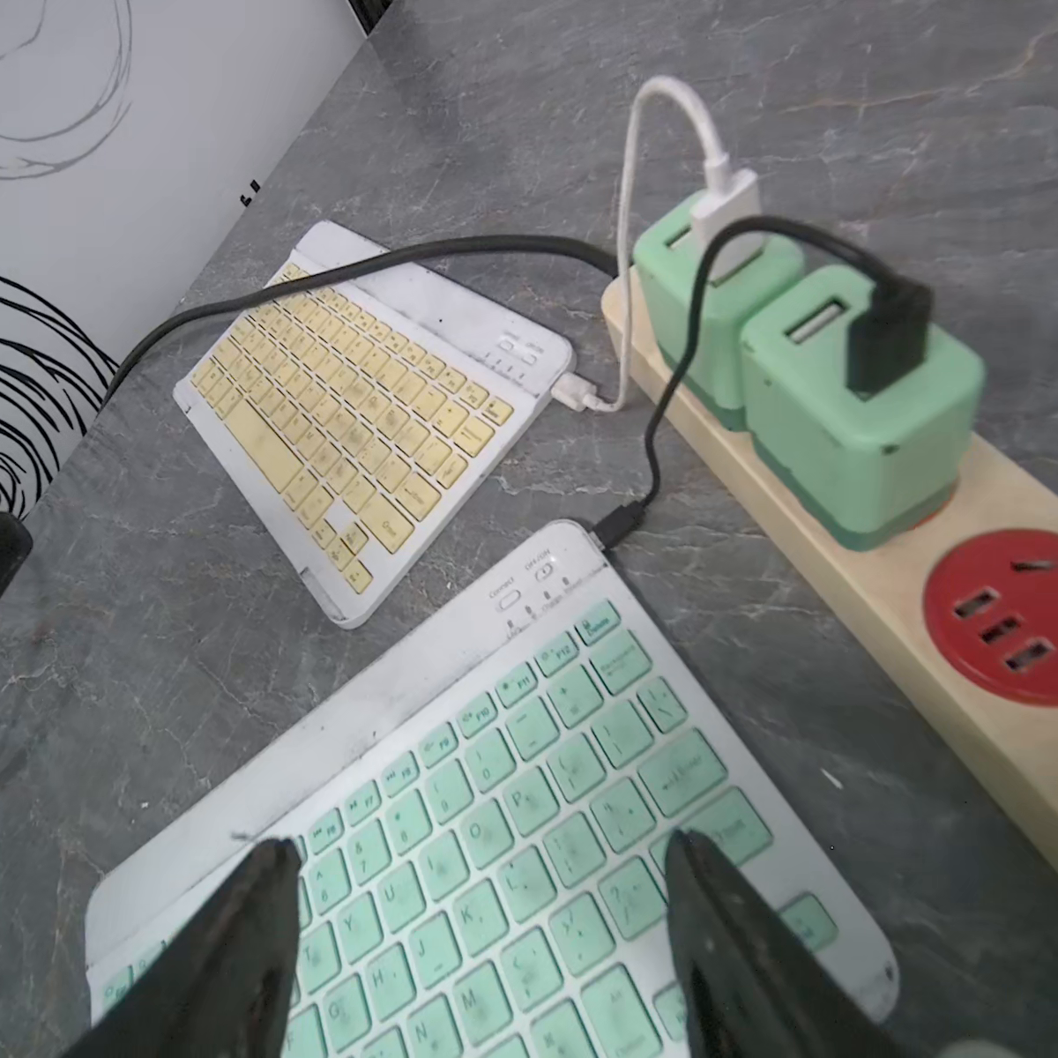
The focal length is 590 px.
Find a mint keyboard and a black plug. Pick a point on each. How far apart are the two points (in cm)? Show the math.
Mint keyboard: at (484, 901), depth ≈ 17.5 cm
Black plug: at (890, 332), depth ≈ 9.9 cm
Gap in the image plane ≈ 15.0 cm
Depth gap = 17.5 − 9.9 = 7.6 cm
Distance = √(gap in the image plane² + depth gap²) = √(15.0² + 7.6²) = 16.8 cm
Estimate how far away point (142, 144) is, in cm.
47.1
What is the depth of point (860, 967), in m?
0.134
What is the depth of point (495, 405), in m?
0.256
